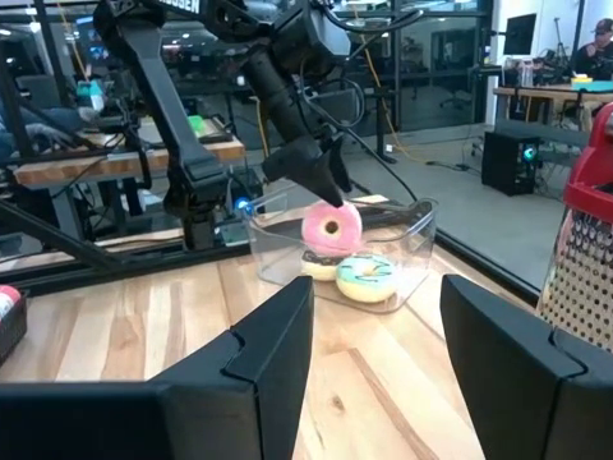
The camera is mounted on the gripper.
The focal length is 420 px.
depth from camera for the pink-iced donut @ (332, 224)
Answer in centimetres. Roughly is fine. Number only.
54

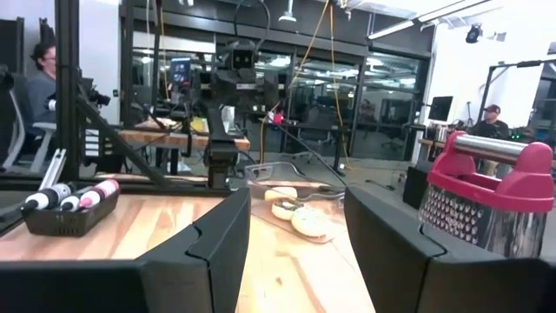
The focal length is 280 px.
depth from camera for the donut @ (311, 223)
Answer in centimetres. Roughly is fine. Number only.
59

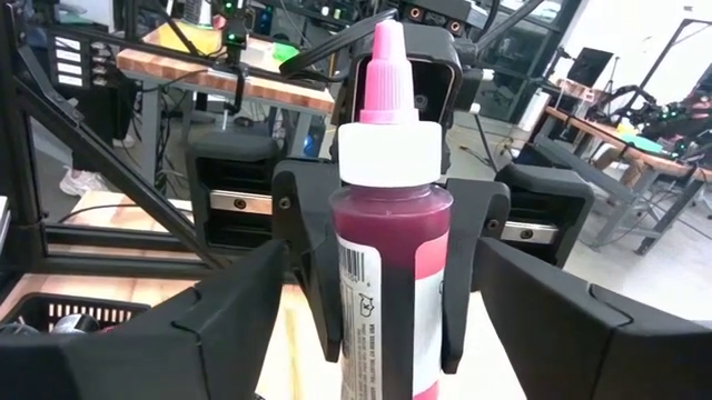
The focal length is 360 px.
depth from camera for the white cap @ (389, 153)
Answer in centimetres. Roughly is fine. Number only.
9

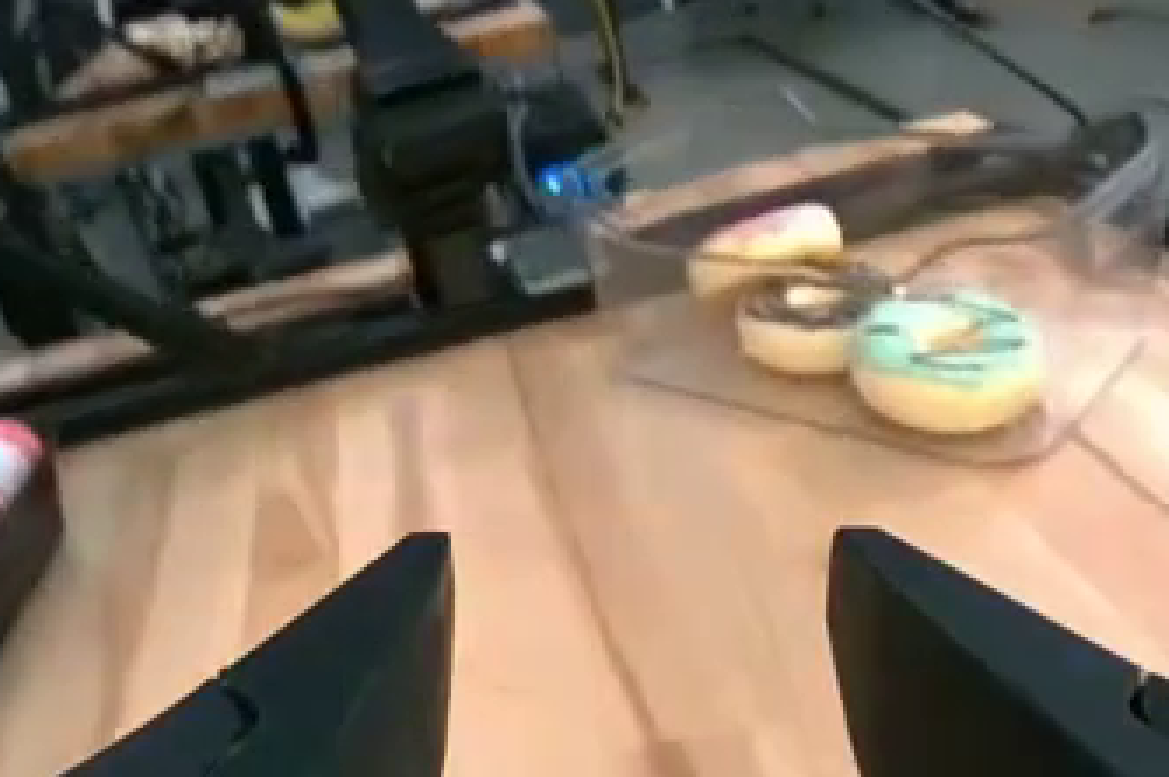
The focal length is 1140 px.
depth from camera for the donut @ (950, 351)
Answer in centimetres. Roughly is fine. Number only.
49

